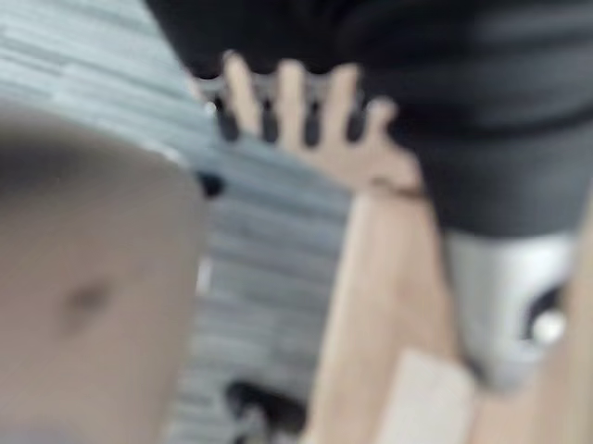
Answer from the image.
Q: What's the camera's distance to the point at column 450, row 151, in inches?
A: ~3.4 in
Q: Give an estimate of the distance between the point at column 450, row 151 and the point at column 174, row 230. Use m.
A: ~0.115 m
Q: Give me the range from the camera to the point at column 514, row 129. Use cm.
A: ~7.5 cm
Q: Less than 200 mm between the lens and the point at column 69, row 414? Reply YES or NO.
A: YES
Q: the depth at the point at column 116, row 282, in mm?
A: ~104 mm
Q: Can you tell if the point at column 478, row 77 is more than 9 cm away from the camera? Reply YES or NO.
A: NO
